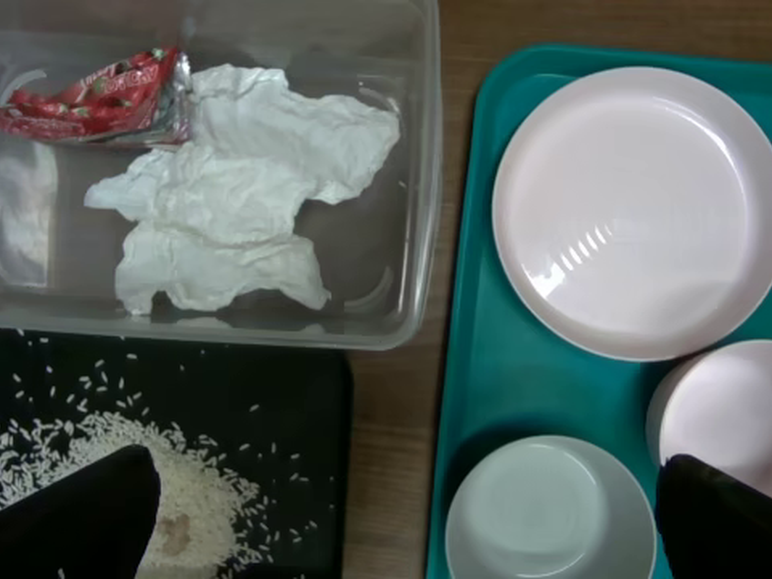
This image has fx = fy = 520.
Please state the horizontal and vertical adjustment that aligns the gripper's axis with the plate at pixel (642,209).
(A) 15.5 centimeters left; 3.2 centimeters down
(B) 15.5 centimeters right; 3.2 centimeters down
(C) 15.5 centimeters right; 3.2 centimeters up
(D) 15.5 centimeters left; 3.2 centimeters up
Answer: (B) 15.5 centimeters right; 3.2 centimeters down
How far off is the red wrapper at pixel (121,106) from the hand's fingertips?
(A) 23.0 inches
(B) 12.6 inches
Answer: (B) 12.6 inches
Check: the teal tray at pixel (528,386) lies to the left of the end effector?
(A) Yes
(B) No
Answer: (B) No
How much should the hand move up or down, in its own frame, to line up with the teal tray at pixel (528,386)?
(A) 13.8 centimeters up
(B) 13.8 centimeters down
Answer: (B) 13.8 centimeters down
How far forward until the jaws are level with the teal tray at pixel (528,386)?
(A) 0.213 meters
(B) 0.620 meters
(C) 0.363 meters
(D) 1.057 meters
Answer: (A) 0.213 meters
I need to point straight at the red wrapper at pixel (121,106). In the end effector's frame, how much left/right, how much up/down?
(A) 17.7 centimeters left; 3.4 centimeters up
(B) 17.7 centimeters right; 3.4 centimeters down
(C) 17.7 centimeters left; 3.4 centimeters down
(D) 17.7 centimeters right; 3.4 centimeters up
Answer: (A) 17.7 centimeters left; 3.4 centimeters up
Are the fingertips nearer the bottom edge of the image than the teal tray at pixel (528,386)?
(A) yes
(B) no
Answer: (A) yes
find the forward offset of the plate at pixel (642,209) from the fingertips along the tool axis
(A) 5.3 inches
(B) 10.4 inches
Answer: (B) 10.4 inches
